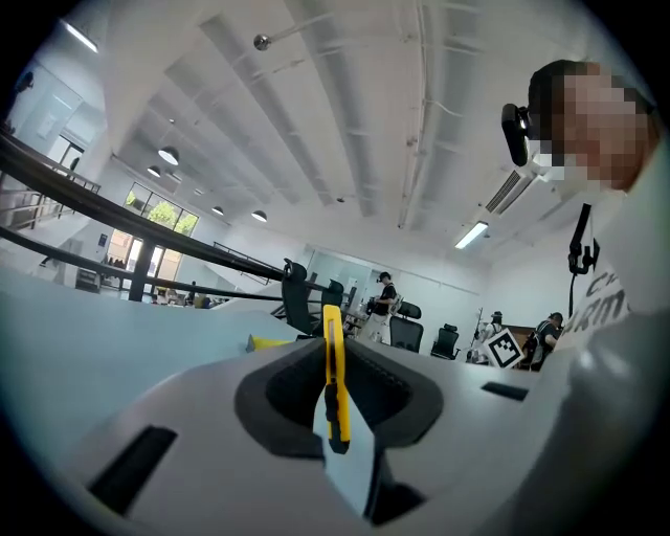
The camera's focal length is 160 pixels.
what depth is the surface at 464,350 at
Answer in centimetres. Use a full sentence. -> The surface at 464,350 appears at a camera distance of 311.6 cm.
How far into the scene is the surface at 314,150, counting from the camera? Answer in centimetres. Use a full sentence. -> From the viewpoint of this photo, the surface at 314,150 is 324.3 cm away.
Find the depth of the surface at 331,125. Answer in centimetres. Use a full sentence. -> The surface at 331,125 lies at roughly 242.2 cm from the camera.
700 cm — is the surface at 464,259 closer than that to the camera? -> Yes.
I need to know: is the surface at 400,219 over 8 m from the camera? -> No.
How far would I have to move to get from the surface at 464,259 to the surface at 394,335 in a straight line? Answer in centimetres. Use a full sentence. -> The actual distance between the surface at 464,259 and the surface at 394,335 is close to 394.2 cm.
